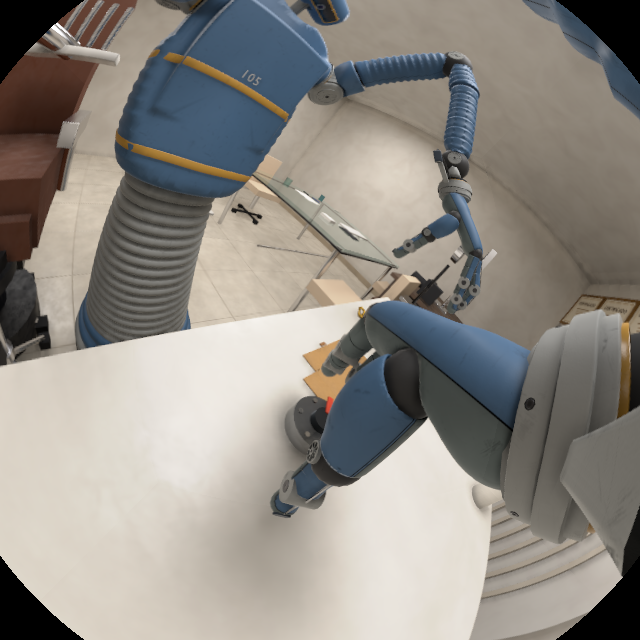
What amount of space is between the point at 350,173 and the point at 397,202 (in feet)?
3.580

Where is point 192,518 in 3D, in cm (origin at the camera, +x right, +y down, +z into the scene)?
(-12.4, 19.3, 15.2)

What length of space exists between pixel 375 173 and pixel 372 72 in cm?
368.8

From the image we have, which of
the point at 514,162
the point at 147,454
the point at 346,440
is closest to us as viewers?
the point at 346,440

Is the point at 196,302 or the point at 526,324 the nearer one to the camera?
the point at 196,302

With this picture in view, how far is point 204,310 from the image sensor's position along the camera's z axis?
1393 mm

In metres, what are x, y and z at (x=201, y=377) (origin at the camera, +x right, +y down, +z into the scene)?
(-0.156, 0.075, 0.282)

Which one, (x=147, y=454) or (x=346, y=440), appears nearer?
(x=346, y=440)

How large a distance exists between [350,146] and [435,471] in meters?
4.899

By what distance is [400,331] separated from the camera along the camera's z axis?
0.429 ft

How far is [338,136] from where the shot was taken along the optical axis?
12.382 feet

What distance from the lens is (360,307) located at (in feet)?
2.446

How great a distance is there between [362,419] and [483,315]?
3.771 meters

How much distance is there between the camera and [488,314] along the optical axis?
2.957m

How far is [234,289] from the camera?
68.34 inches

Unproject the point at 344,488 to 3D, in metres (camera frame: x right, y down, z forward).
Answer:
(0.035, 0.240, 0.282)

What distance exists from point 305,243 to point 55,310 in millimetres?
3388

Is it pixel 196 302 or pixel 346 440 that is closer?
pixel 346 440

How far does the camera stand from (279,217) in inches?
153.67

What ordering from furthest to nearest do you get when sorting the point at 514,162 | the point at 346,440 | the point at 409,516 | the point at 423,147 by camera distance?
the point at 423,147 → the point at 514,162 → the point at 409,516 → the point at 346,440

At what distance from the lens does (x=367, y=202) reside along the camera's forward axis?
12.250 ft

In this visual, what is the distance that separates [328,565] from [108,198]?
2726 mm

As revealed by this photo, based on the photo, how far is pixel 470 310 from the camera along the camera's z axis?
10.191 ft
